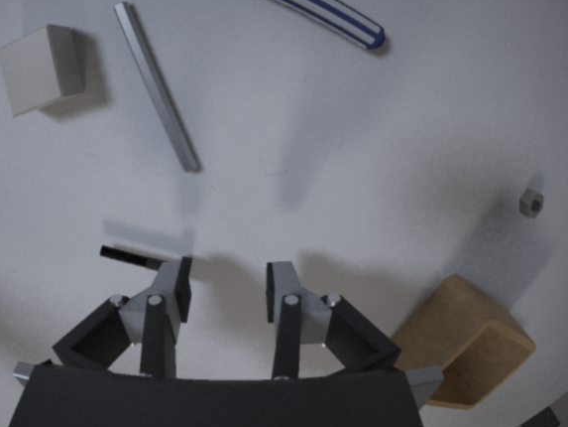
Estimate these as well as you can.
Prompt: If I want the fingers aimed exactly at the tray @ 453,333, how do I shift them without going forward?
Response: Jog 4.9 inches right and 1.6 inches down.

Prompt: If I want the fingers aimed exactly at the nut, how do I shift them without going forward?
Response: Jog 7.0 inches right and 1.0 inches up.

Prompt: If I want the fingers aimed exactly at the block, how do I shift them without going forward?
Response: Jog 2.7 inches left and 3.6 inches up.

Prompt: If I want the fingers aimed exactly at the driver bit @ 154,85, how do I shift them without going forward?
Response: Jog 1.1 inches left and 3.0 inches up.

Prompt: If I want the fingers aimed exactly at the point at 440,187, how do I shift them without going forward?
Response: Jog 4.2 inches right and 1.2 inches up.

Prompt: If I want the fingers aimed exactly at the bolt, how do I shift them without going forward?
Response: Jog 1.7 inches left and 0.0 inches up.

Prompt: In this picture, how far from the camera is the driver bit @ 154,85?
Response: It's roughly 4.6 inches from the lens.

